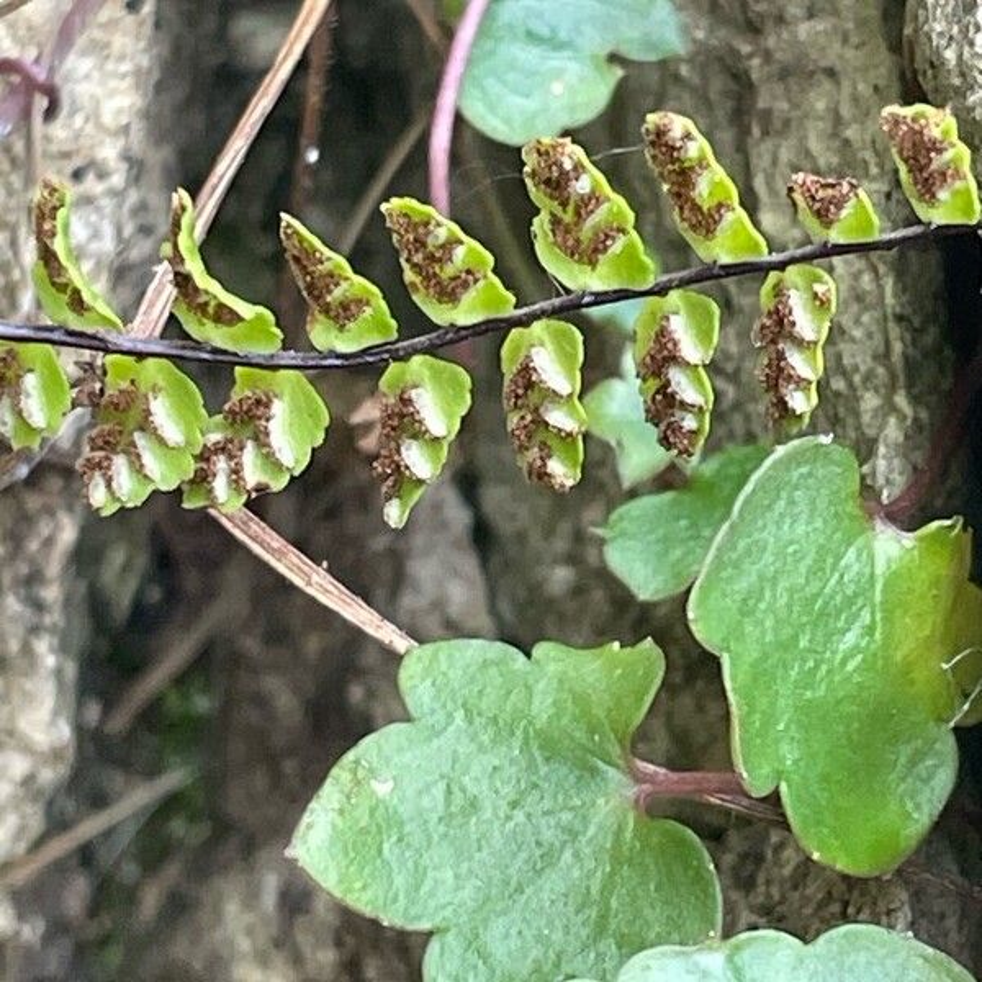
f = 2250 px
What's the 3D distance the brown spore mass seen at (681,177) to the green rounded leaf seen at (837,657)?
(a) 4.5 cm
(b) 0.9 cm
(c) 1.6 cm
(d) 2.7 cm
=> (d)
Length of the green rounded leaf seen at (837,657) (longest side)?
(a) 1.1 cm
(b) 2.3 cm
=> (b)
